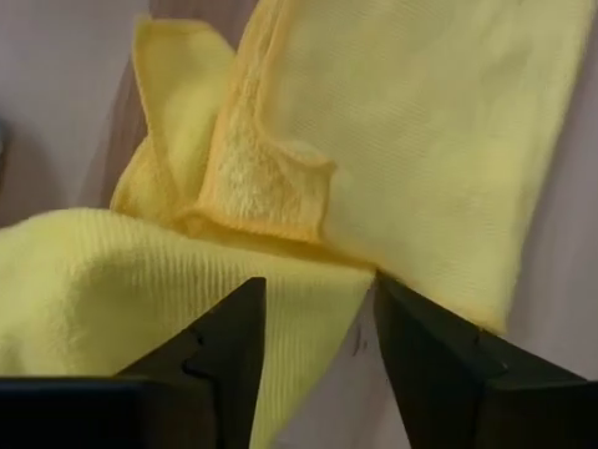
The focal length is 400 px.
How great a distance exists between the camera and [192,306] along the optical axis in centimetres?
11.8

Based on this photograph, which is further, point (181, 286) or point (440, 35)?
point (440, 35)

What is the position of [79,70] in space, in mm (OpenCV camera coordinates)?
(-83, -58, 150)

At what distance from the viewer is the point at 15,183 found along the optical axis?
0.145m

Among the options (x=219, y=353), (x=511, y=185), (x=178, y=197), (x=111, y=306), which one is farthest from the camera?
(x=511, y=185)

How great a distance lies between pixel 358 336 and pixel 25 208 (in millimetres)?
139

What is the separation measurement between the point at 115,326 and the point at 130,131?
0.257ft

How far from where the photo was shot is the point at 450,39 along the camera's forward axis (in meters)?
0.182

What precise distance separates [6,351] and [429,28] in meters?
0.199

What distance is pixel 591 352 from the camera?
197 mm

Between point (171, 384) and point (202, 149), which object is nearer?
point (171, 384)

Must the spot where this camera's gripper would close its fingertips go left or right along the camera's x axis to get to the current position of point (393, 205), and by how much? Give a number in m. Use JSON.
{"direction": "right", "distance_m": 0.032}

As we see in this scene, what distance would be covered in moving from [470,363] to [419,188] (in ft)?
0.399

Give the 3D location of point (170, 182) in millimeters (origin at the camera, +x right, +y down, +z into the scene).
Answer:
(-46, -15, 143)

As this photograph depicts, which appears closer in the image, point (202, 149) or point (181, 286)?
point (181, 286)

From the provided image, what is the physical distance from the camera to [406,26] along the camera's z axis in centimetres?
17.7

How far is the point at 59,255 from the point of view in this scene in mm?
108

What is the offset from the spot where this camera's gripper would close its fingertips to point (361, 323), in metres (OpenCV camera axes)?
(0.019, 0.022, 0.063)

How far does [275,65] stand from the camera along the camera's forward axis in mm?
156

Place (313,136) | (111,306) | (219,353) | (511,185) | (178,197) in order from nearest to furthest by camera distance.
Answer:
(219,353), (111,306), (178,197), (313,136), (511,185)

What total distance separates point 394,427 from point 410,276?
6.7 cm

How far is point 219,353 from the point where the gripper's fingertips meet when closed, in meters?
0.050

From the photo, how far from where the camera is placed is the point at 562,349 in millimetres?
194

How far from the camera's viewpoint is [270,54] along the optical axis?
0.507ft

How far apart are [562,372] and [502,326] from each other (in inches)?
5.16

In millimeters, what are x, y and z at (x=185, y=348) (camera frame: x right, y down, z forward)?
(-18, 20, 64)

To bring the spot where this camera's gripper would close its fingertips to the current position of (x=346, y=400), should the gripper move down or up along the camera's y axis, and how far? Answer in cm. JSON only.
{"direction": "down", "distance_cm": 5.5}
